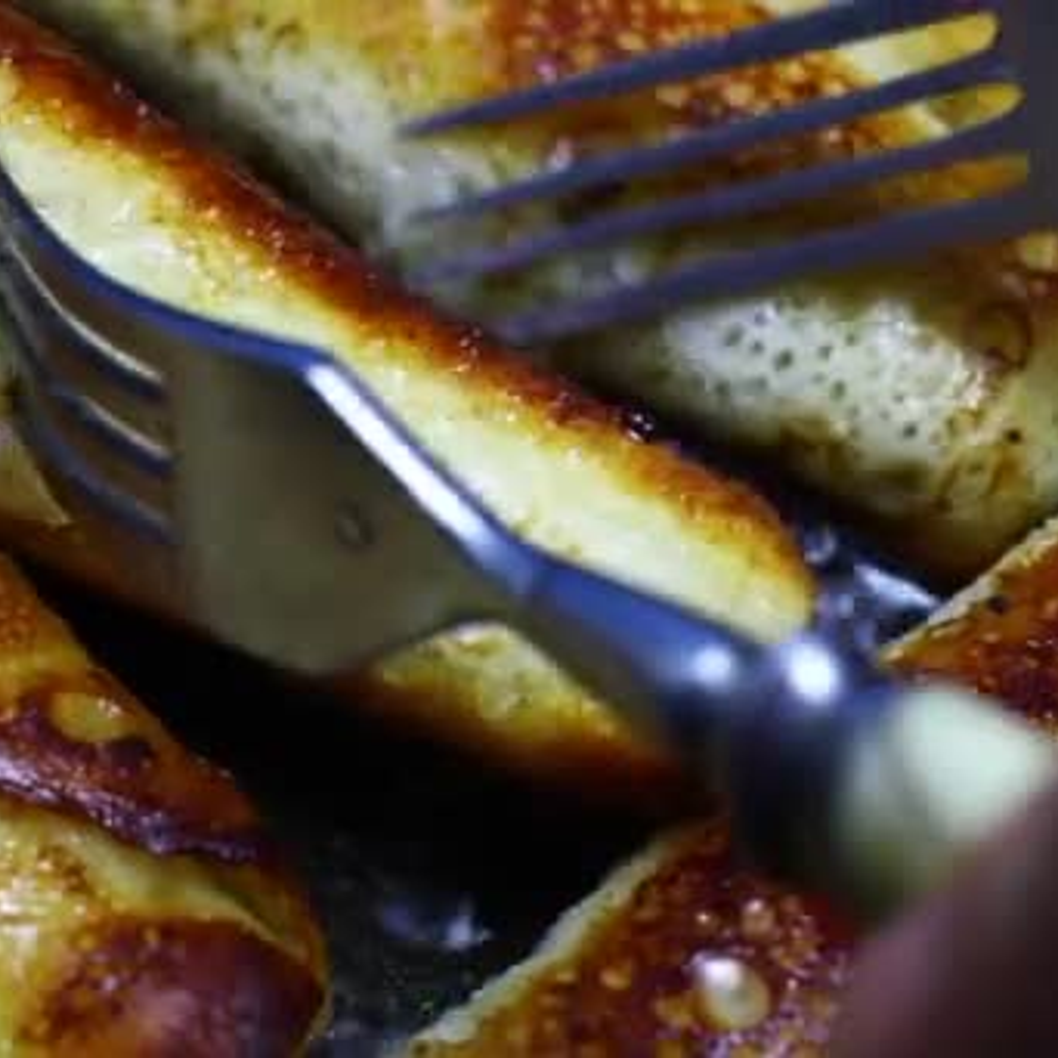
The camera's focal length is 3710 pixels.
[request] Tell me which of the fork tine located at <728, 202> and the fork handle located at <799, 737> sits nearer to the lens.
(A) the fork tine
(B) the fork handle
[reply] B
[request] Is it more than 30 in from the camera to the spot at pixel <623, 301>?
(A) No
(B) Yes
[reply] A
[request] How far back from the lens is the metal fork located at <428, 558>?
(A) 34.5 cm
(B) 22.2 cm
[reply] B
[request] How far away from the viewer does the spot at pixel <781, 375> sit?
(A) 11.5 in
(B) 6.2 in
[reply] A
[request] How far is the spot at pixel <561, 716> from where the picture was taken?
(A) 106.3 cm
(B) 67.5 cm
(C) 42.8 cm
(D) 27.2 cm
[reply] D
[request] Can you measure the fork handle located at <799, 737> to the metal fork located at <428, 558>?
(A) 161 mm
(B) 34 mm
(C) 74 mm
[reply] B
